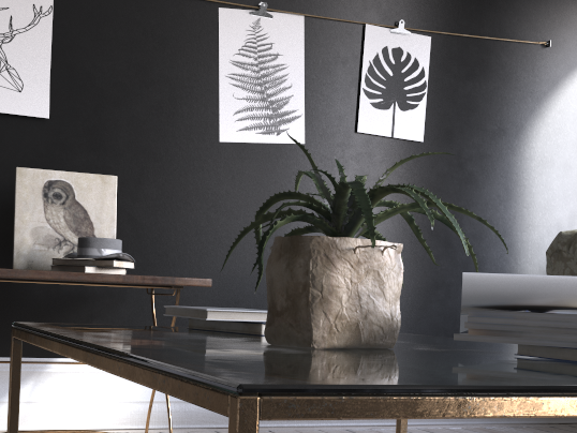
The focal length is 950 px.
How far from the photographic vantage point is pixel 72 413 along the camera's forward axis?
4.27 metres

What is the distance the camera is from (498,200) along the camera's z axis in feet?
17.7

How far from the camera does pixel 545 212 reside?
5521 millimetres

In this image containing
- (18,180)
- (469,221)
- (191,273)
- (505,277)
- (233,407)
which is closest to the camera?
(233,407)

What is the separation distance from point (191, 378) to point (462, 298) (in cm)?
68

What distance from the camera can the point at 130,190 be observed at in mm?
4498

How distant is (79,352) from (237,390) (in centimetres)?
70

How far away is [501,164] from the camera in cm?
541

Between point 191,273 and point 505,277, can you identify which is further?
point 191,273

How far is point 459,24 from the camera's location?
17.5 feet

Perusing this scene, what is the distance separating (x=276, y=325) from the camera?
1.66 metres

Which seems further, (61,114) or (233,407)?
(61,114)

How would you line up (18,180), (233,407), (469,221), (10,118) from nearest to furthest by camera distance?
1. (233,407)
2. (18,180)
3. (10,118)
4. (469,221)

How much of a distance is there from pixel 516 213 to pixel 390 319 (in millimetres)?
3905

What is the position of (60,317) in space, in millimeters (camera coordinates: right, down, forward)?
(-1052, 466, 4323)

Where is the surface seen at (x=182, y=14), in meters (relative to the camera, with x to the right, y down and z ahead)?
(-0.51, -0.97, 4.67)

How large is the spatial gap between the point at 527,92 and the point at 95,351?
176 inches

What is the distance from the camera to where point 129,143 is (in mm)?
4514

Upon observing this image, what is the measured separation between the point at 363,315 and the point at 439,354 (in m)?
0.15

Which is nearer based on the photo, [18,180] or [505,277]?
[505,277]

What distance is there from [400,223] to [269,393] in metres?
4.24

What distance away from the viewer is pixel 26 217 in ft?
13.1

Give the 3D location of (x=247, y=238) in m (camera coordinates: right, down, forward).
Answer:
(-0.21, 0.11, 4.74)
